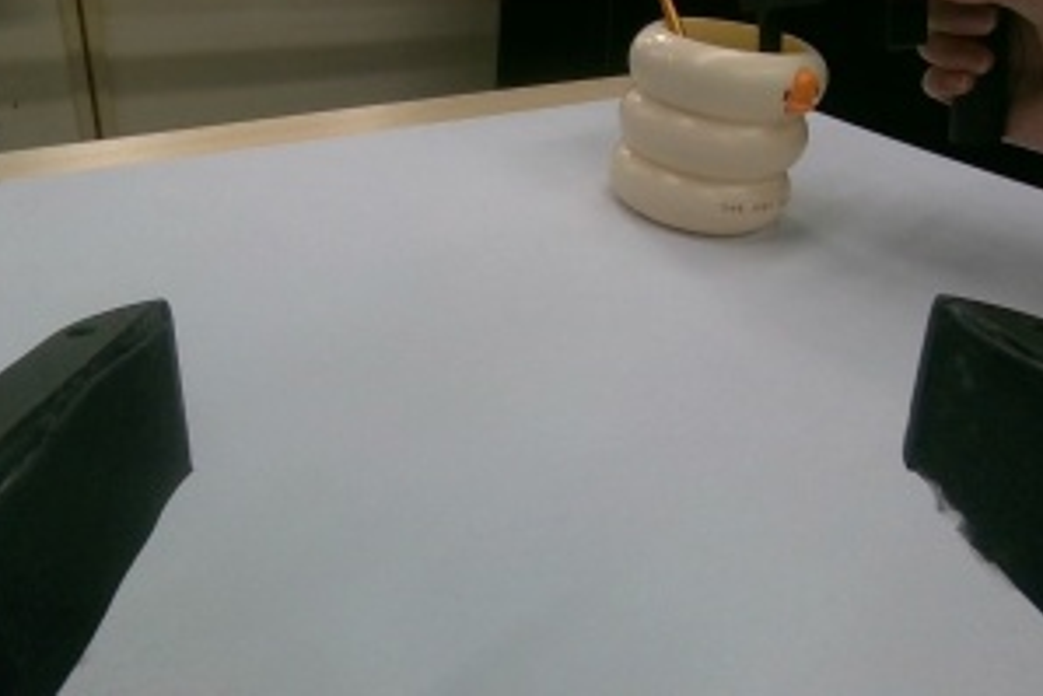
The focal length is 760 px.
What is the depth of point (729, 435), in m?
0.270
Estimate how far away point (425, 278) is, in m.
0.344
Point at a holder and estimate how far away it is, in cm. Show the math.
Position in the image: (715, 127)
Edges: (628, 90), (804, 149)
Span in pixels = √((804 - 628)² + (149 - 90)²) = 186 px
True span ≈ 9.5 cm
Distance from the camera = focal length × true span / span in pixels = 760 × 9.5 / 186 = 38.8 cm
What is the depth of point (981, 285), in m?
0.390
